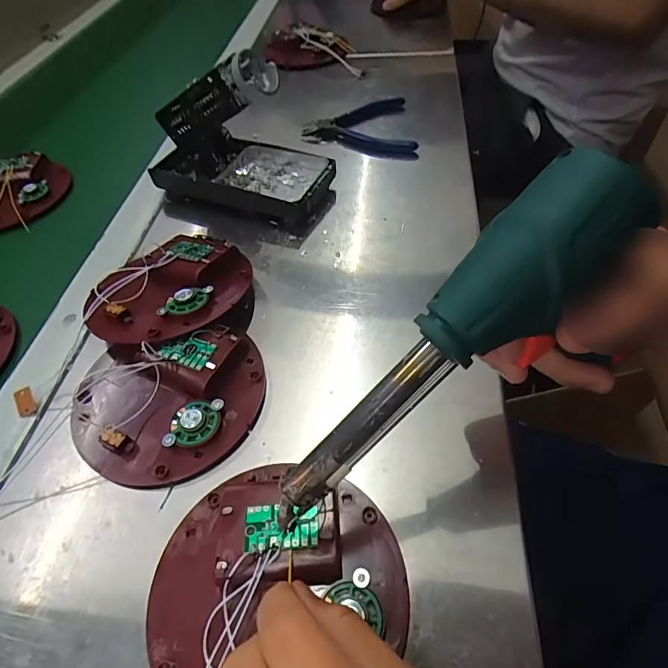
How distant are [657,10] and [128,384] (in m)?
0.712

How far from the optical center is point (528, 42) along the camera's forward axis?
27.12 inches

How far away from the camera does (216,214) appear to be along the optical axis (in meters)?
0.432

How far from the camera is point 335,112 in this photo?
24.40 inches

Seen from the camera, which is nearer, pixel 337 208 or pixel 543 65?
pixel 337 208

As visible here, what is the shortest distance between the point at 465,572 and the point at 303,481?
368 millimetres

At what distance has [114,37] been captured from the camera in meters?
1.106

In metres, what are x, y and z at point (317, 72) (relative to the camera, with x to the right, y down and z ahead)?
(-0.024, -0.367, 0.614)

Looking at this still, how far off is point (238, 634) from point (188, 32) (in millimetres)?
1261

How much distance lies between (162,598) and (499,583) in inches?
14.14

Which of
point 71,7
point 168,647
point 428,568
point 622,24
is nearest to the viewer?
point 168,647

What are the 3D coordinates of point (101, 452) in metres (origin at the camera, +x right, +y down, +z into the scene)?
(-0.139, 0.071, 0.262)

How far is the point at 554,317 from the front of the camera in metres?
0.159

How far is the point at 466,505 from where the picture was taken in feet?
1.109

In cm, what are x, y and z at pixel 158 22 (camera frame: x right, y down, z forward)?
(-42.5, -75.3, 105.9)

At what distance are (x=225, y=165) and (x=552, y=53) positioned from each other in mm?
582

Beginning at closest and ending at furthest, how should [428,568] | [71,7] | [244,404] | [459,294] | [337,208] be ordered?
[459,294] → [244,404] → [337,208] → [428,568] → [71,7]

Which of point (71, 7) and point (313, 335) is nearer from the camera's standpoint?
point (313, 335)

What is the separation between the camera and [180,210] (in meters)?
0.446

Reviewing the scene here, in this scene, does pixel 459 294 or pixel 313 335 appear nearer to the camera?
pixel 459 294

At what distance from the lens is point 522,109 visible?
0.737m

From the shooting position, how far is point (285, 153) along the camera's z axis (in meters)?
0.437

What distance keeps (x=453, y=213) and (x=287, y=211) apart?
0.150m
